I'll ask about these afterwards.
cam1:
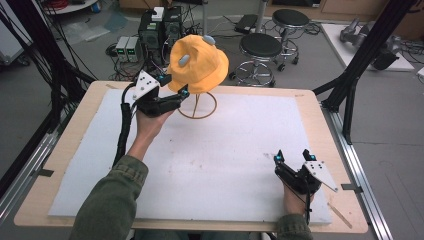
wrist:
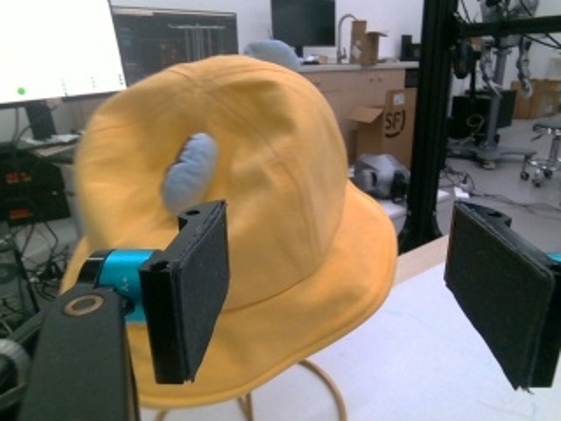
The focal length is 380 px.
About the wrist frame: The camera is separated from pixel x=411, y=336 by 40.3 centimetres.
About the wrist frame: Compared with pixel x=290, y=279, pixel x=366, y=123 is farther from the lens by 275.9 centimetres.
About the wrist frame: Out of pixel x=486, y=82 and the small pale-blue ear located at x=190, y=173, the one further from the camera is pixel x=486, y=82.
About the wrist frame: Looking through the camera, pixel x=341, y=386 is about 34.7 centimetres away.
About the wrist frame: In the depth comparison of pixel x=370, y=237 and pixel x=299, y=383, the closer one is pixel x=370, y=237.
